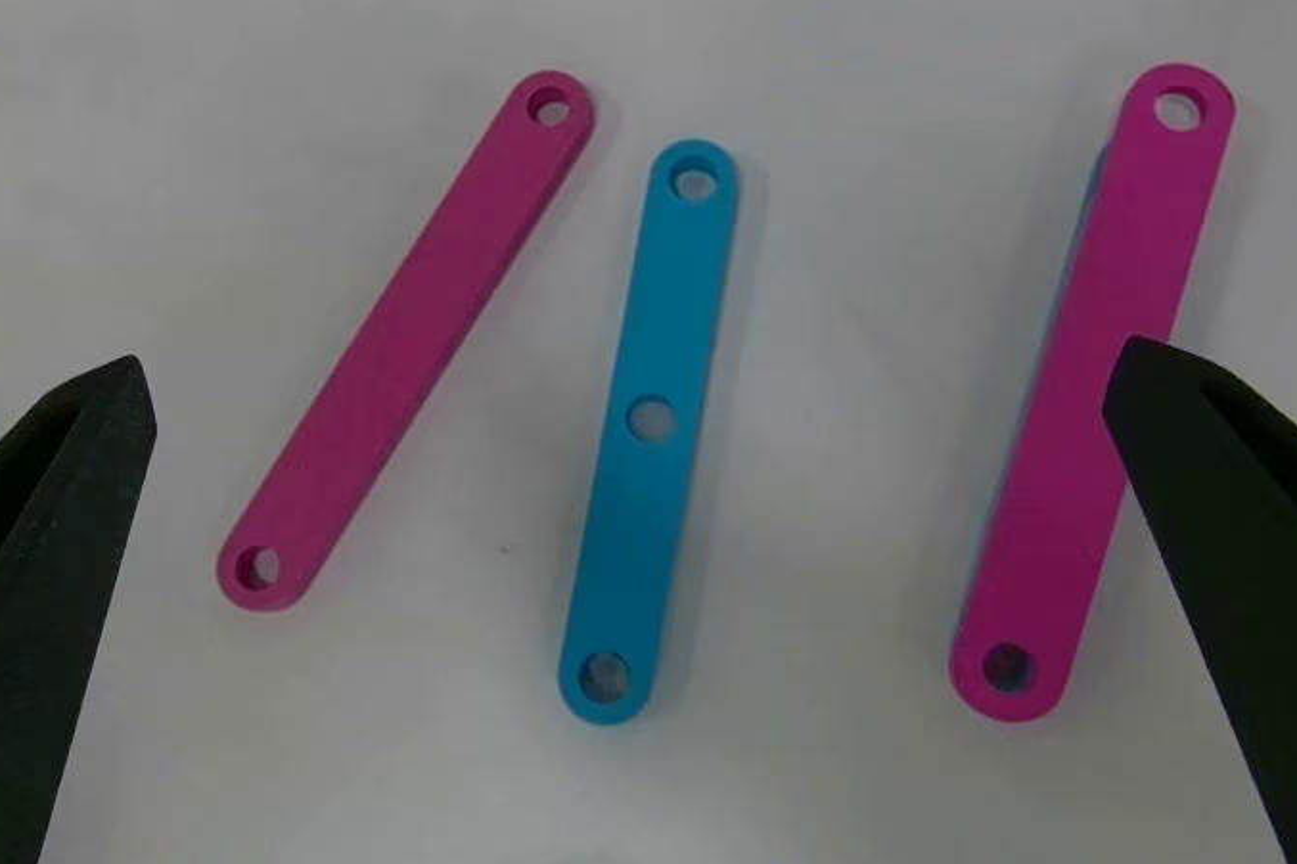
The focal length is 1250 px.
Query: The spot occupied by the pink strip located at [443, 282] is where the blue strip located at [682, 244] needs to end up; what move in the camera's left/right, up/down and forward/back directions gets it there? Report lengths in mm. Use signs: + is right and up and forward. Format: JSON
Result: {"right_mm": -48, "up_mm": -7, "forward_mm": 6}
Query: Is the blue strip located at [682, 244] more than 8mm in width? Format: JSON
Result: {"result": true}
